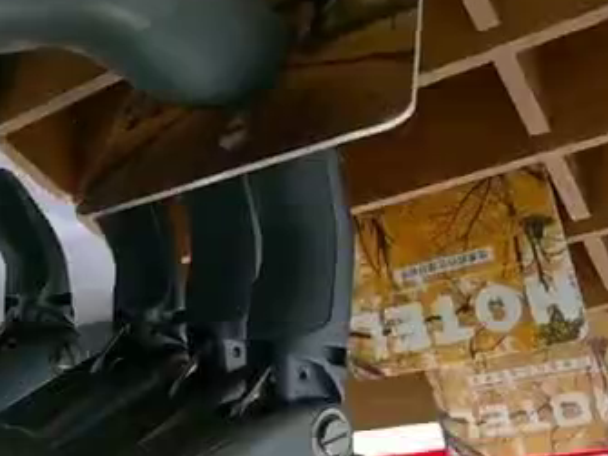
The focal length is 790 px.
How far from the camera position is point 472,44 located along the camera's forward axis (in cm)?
13.0

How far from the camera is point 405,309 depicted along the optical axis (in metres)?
0.176

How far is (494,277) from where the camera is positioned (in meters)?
0.167

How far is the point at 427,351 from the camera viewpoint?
174mm

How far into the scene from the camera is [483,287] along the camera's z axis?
0.168m

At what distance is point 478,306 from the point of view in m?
0.169
